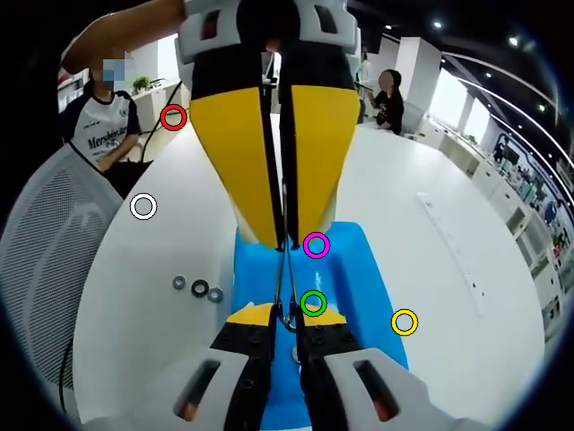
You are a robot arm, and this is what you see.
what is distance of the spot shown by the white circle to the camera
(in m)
0.237

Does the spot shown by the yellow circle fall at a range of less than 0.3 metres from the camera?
Yes.

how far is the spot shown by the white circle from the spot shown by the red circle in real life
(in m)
3.912

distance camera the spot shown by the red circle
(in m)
2.875

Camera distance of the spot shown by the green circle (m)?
0.173

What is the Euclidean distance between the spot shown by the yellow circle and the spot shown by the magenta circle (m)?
0.139

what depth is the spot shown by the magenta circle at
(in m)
0.198

